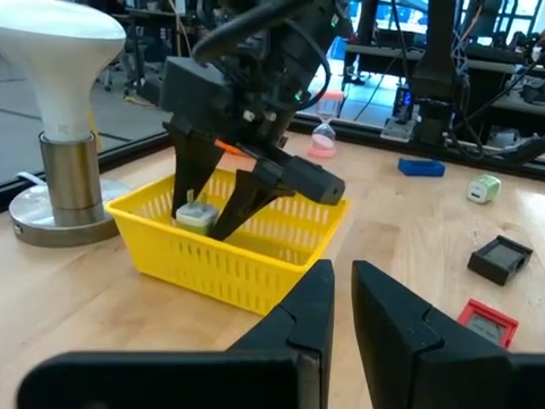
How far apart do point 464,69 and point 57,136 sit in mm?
586

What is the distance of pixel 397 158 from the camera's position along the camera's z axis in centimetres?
59.8

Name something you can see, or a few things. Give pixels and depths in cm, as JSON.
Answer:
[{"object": "tray wall", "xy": [225, 256], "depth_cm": 23.1}, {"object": "adapter", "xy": [193, 214], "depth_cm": 30.3}]

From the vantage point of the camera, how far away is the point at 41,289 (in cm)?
26.9

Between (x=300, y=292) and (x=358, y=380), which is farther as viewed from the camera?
(x=358, y=380)

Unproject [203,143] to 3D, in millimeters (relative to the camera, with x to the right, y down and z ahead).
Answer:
(-53, -47, 294)

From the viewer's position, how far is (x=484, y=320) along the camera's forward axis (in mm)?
240

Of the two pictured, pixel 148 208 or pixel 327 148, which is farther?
pixel 327 148

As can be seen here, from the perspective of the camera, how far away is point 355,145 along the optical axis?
640mm

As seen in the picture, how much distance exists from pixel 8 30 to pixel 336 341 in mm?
289

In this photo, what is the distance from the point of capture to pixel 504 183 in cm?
52.8

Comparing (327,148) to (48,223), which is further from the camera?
(327,148)

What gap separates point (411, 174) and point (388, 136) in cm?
13.4

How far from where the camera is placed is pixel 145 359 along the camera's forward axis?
0.037 m

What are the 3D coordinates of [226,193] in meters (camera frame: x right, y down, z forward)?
(-0.040, -0.010, 0.335)

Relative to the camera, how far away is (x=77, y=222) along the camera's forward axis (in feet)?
1.054

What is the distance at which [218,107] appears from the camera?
232mm

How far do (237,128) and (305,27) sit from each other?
0.262 ft
